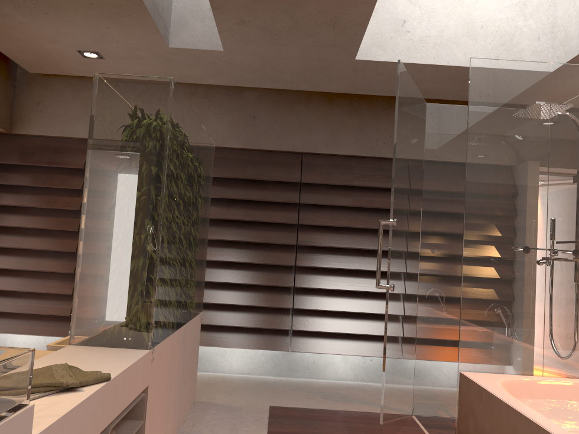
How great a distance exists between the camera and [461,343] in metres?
2.78

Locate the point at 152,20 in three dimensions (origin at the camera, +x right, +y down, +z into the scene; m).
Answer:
(-0.88, -1.27, 3.37)

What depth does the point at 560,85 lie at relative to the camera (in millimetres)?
2885

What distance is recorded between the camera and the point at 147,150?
2307mm

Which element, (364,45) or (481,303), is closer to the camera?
(481,303)

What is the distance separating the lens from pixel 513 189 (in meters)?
2.84

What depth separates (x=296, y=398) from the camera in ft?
12.7

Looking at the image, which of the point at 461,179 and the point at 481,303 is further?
the point at 461,179

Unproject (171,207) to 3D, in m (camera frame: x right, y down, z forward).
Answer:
(-0.56, -0.04, 2.46)

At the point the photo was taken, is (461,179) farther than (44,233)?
No

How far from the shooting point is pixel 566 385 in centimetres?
267

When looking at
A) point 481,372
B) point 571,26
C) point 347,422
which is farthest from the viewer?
point 571,26

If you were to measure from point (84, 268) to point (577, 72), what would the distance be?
2.75m

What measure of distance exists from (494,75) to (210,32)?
2027 millimetres

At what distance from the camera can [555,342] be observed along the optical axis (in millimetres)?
2789

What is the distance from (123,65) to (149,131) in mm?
2261

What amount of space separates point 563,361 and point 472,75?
161 centimetres

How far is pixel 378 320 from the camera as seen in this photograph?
473cm

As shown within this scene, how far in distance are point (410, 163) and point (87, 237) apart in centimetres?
200

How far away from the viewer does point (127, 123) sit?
231 centimetres

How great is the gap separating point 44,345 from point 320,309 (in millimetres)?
2542

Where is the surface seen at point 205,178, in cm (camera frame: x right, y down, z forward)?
(-55, -25, 343)

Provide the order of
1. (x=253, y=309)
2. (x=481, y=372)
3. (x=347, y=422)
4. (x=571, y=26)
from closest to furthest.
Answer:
(x=481, y=372)
(x=347, y=422)
(x=571, y=26)
(x=253, y=309)
